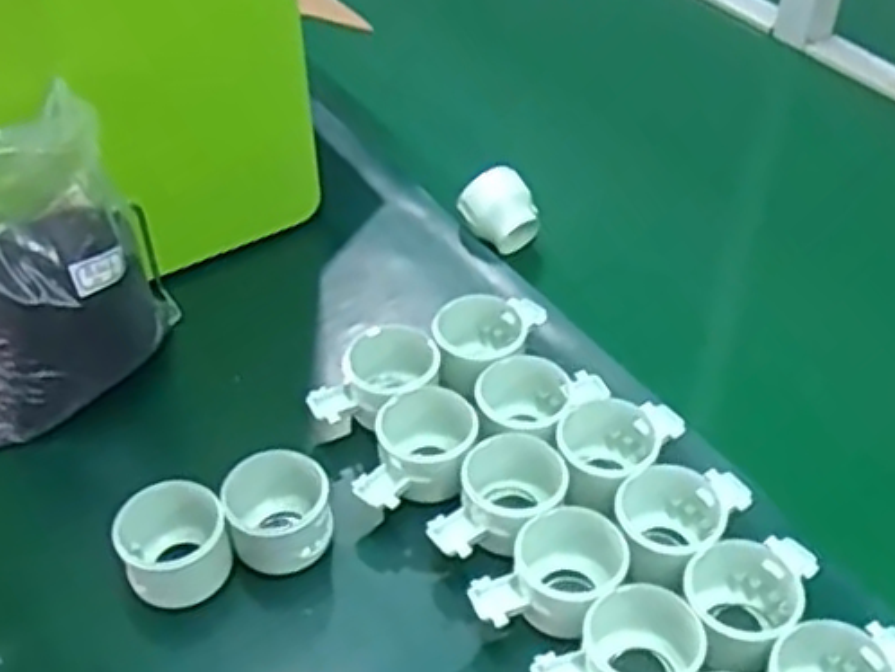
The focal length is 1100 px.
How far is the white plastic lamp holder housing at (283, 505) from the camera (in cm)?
64.6
